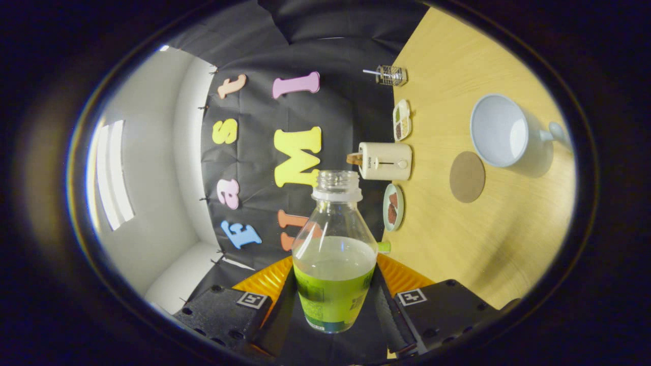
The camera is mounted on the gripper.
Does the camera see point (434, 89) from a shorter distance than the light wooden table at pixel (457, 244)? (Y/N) N.
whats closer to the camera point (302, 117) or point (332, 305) point (332, 305)
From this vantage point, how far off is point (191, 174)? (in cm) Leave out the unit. 107.5
